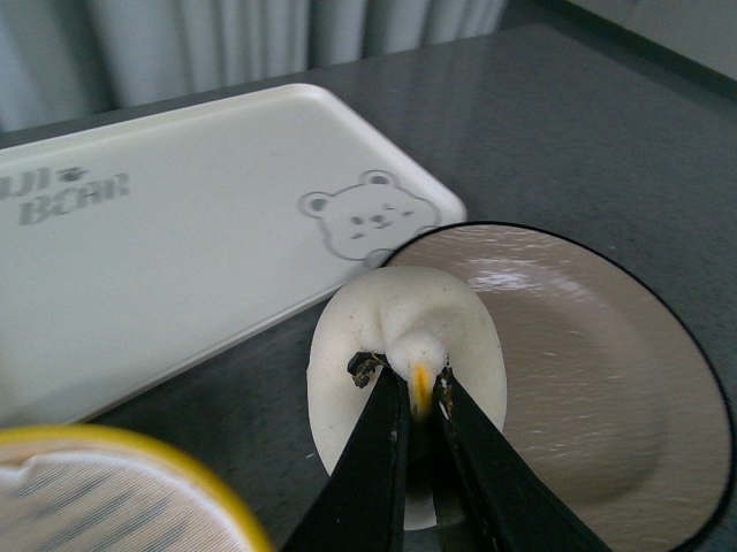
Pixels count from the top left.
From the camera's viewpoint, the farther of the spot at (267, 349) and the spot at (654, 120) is the spot at (654, 120).
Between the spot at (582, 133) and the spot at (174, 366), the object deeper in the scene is the spot at (582, 133).
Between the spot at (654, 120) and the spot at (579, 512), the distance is 57.9 centimeters.
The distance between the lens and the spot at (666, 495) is 22.4 centimeters.
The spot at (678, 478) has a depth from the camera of 22.9 centimeters.
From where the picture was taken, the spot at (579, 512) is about 22.7 centimeters away.
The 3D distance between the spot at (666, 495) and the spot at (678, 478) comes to 1.2 centimeters.
